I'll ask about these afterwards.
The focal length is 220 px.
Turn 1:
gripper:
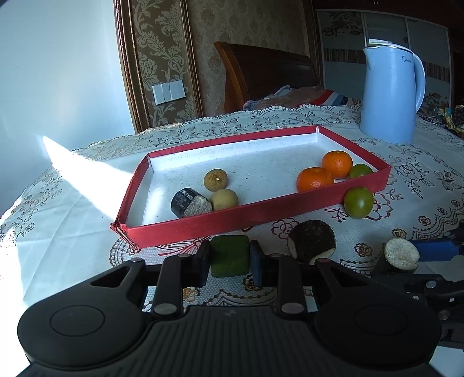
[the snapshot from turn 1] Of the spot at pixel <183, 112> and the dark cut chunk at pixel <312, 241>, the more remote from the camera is the spot at pixel <183, 112>.
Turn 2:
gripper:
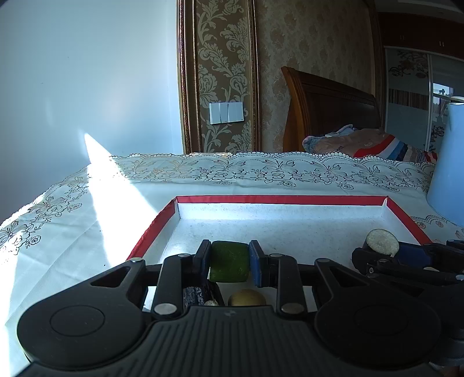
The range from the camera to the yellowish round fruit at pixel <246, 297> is 5.8 inches.
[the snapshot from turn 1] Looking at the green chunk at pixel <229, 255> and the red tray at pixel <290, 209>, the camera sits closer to the green chunk.
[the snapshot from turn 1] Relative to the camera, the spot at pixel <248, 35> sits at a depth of 50.3 inches.
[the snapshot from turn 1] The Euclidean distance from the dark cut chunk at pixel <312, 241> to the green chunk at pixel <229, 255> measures 2.7 inches.
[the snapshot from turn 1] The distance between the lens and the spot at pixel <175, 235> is 7.6 inches.
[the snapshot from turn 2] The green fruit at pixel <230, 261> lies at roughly 5.4 inches from the camera.
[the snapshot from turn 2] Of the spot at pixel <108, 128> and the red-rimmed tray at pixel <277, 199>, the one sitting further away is the spot at pixel <108, 128>.
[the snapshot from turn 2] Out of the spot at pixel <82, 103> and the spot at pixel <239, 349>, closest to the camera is the spot at pixel <239, 349>.
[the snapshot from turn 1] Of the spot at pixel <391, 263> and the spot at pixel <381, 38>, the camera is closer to the spot at pixel <391, 263>.
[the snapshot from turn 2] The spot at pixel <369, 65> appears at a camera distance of 69.8 inches.
